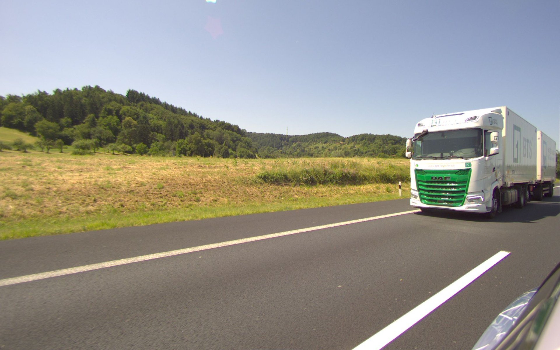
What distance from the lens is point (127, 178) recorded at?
13.4m

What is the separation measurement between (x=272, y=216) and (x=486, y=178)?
7076 mm

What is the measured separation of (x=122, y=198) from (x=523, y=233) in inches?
515

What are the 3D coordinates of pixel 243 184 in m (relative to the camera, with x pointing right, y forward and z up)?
(-1.80, 16.04, -0.69)

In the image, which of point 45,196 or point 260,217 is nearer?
point 260,217

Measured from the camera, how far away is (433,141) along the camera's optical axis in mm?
12326

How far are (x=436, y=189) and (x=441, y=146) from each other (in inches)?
152

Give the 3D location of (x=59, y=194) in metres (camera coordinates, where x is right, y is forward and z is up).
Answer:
(-8.02, 10.73, -0.81)

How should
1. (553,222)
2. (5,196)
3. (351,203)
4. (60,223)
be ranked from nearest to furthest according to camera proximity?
(60,223)
(553,222)
(5,196)
(351,203)

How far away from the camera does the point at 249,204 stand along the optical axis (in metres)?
13.4

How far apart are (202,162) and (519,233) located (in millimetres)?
18625

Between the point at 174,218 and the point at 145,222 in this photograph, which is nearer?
the point at 145,222

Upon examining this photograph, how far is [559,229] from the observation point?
7.99 meters

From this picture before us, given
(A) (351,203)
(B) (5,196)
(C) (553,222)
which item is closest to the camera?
(C) (553,222)

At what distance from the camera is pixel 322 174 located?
2038 cm

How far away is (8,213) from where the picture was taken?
29.4ft

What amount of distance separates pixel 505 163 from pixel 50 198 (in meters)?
16.5

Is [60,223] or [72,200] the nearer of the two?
[60,223]

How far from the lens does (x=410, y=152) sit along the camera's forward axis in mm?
11538

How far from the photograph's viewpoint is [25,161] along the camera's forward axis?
1461 centimetres

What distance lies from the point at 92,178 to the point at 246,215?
7.63 meters

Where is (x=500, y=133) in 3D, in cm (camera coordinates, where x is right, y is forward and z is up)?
(723, 932, 119)

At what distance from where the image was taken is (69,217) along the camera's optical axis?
31.3 ft
